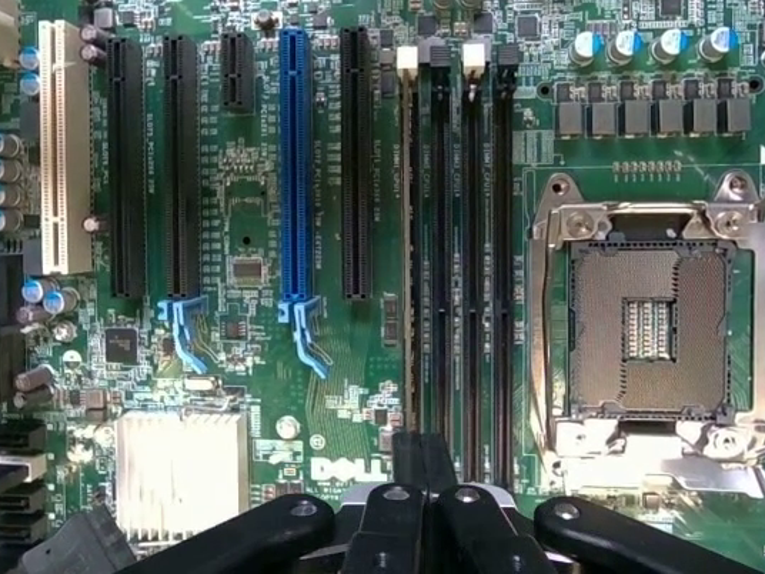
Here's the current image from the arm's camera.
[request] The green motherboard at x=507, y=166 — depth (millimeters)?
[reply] The depth is 186 mm.
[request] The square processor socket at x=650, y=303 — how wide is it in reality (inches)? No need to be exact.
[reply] 2 in
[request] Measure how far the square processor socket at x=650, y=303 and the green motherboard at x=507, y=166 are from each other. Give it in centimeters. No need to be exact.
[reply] Close to 7 cm.
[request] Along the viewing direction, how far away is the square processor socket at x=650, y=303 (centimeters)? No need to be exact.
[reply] Looks like 18 cm.
